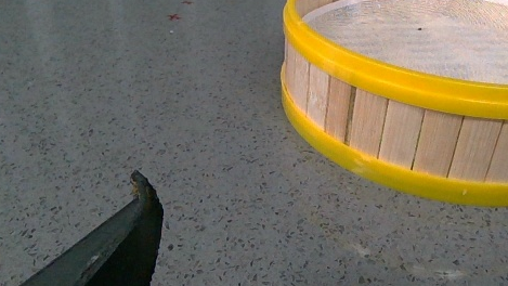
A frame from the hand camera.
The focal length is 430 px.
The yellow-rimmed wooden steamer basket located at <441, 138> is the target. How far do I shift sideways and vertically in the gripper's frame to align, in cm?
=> 5.7cm to the right, then 4.1cm down
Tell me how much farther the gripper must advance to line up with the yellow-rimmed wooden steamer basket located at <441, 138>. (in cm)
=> ~9.2cm
